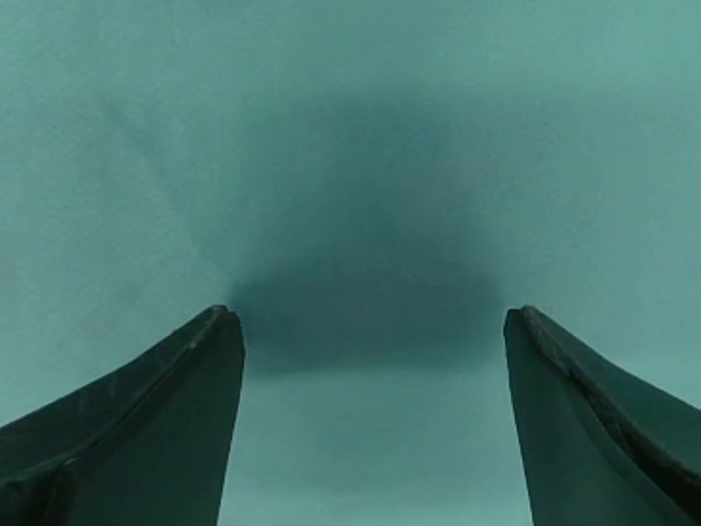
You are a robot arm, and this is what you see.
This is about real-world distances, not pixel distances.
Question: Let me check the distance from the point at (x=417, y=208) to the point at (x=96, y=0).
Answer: Around 70mm

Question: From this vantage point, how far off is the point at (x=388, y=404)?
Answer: Around 172mm

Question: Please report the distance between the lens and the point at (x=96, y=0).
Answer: Around 131mm

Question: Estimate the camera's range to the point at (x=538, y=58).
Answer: Around 139mm

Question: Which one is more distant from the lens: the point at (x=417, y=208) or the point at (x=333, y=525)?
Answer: The point at (x=333, y=525)

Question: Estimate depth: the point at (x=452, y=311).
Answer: Around 162mm

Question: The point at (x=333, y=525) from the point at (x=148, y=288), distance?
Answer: Around 75mm

